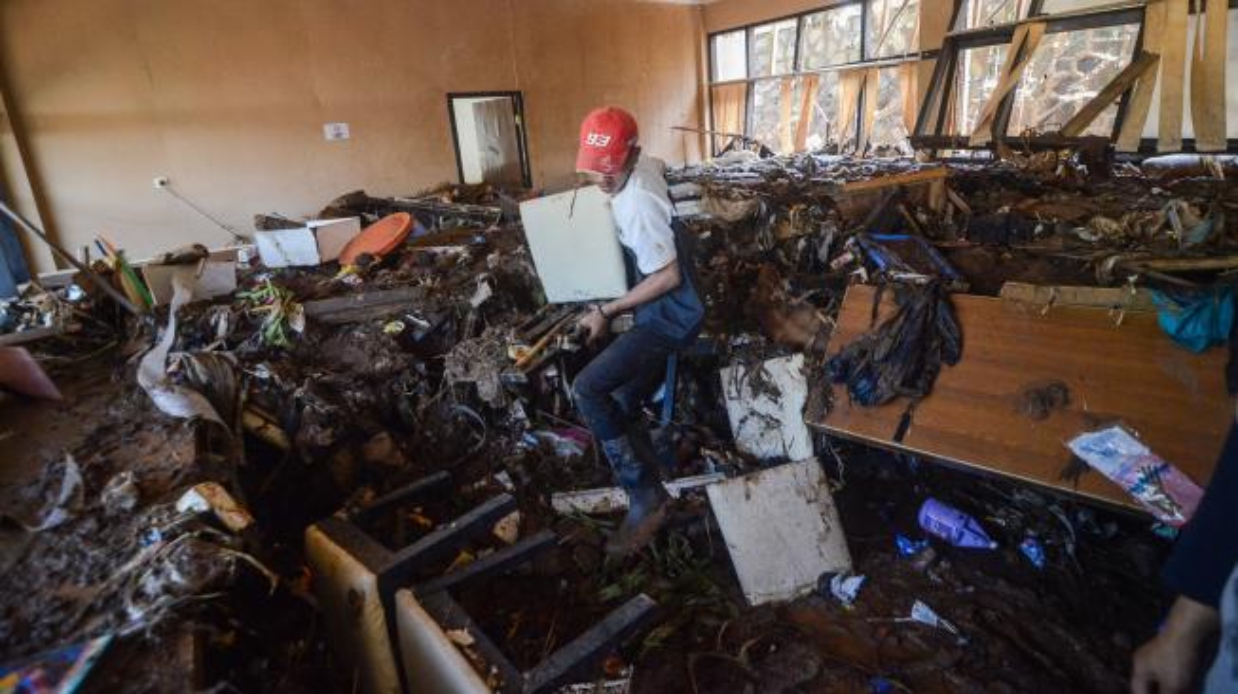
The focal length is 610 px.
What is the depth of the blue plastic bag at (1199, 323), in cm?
232.0
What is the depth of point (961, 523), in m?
2.635
